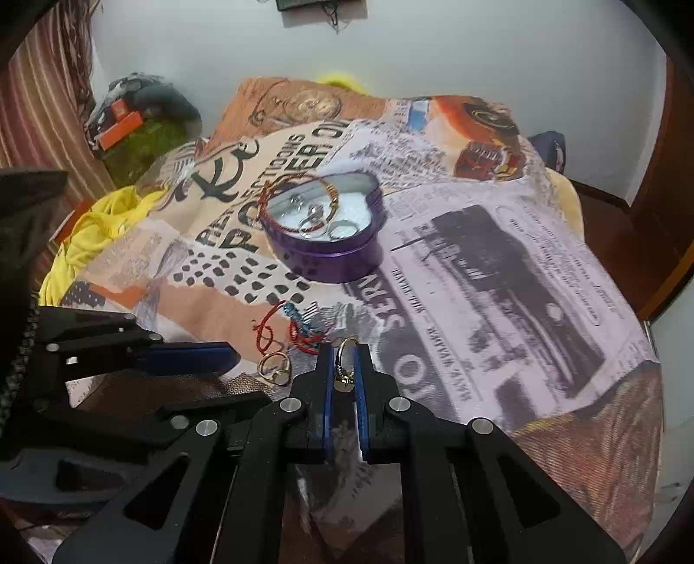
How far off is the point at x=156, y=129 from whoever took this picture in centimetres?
111.6 centimetres

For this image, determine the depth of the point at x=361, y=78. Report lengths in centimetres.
103.9 centimetres

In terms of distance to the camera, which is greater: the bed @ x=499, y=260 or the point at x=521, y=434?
the bed @ x=499, y=260

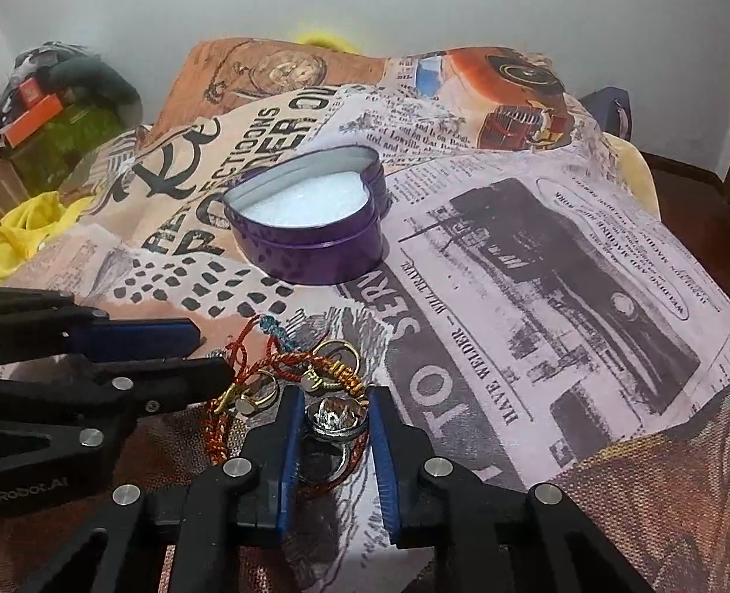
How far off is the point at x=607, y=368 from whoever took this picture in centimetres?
11.9 centimetres

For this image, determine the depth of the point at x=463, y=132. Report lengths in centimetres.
30.9 centimetres

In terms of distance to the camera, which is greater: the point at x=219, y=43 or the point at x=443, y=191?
the point at x=219, y=43

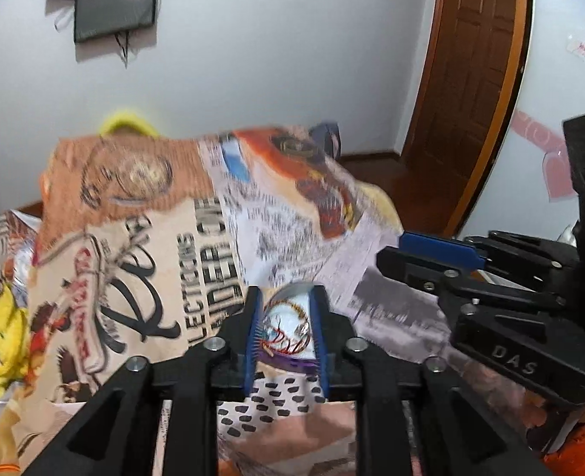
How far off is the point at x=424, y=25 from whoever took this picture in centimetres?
133.4 centimetres

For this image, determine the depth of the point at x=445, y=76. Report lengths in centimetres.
142.2 centimetres

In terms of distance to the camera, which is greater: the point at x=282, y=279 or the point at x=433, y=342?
the point at x=282, y=279

